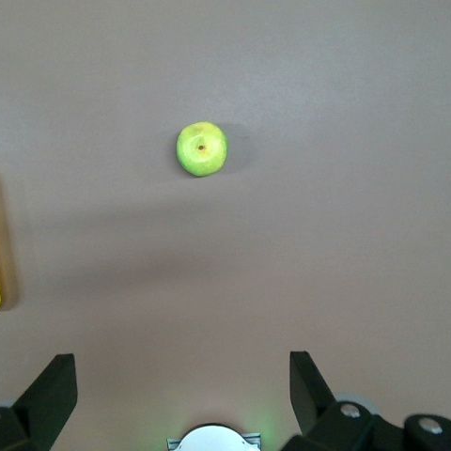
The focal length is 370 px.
Give me the side offset to the apple at pixel (202, 149), measured from the fingertips. I need it in mm. Count right as positive.
+8

in my own camera frame should I move up or down so I'm pointing straight at the apple at pixel (202, 149)
up

What is the projected distance from the fingertips to the apple at pixel (202, 149) along the approach direction, in mm?
385

